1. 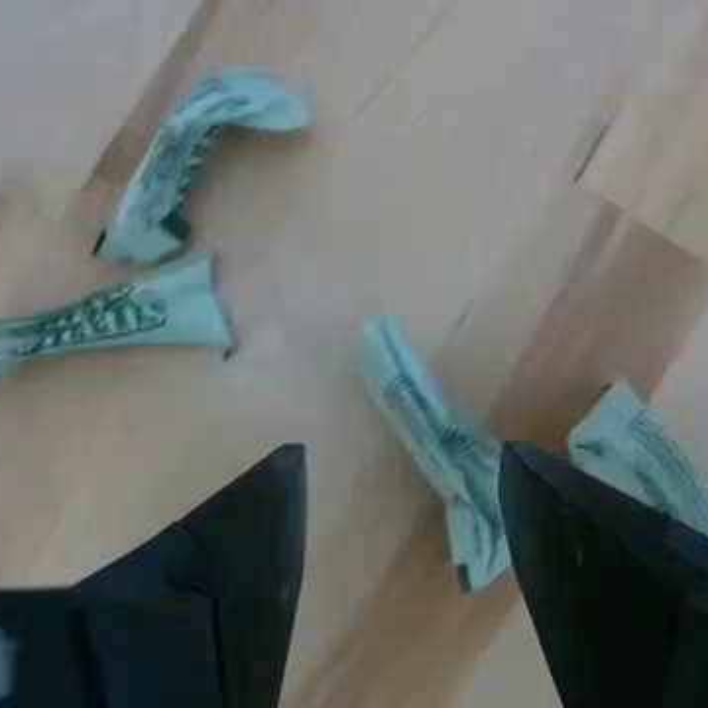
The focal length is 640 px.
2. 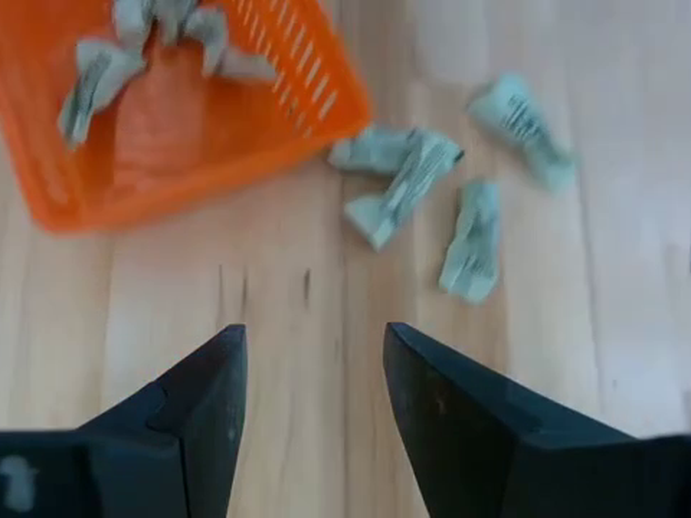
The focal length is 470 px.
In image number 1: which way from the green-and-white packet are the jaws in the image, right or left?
right
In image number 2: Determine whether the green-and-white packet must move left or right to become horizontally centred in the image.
left
